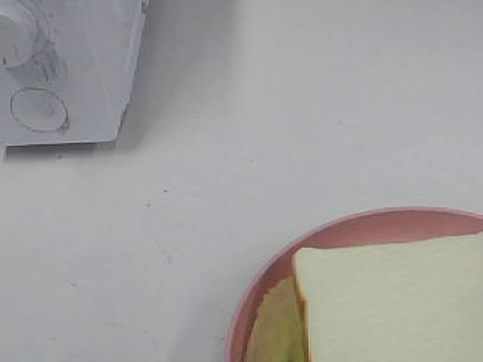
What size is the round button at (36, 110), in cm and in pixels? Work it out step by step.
Actual size ≈ 3.5 cm
Edge pixels: (11, 110), (65, 110)
Apparent size = 65 − 11 = 54 px
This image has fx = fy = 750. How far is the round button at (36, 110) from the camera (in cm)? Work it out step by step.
Distance from the camera = focal length × actual size ÷ apparent size = 750 × 3.5 ÷ 54 = 48.6 cm
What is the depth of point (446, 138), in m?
0.54
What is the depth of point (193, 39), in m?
0.63
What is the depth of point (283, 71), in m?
0.60
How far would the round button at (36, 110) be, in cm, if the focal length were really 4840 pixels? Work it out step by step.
Distance from the camera = focal length × actual size ÷ apparent size = 4840 × 3.5 ÷ 54 = 313.7 cm
